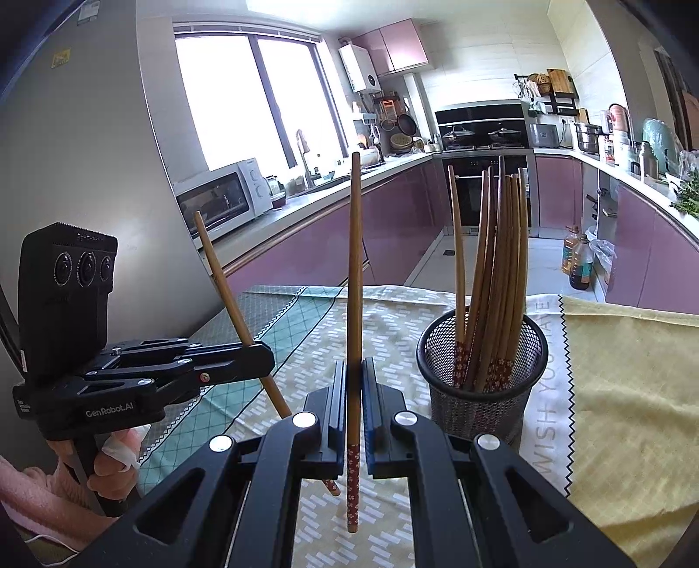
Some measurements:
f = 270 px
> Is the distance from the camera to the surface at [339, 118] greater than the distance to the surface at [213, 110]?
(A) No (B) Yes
(B) Yes
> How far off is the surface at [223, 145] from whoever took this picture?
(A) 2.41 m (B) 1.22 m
(B) 1.22 m
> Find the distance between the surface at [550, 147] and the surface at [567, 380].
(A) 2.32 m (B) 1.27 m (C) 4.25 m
(A) 2.32 m
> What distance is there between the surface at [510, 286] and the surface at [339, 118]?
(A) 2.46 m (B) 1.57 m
(A) 2.46 m
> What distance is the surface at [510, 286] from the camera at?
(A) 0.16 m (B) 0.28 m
(A) 0.16 m
